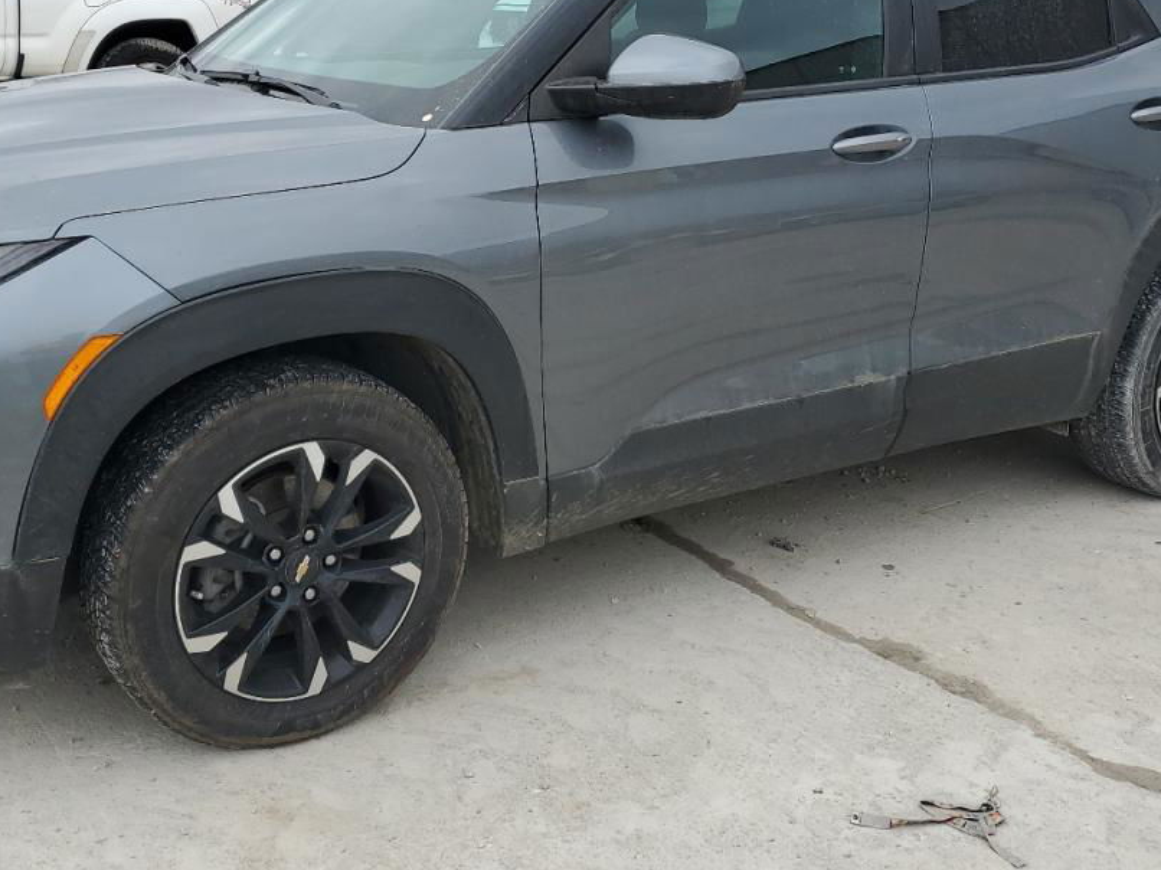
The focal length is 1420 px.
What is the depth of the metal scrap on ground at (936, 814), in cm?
273.4
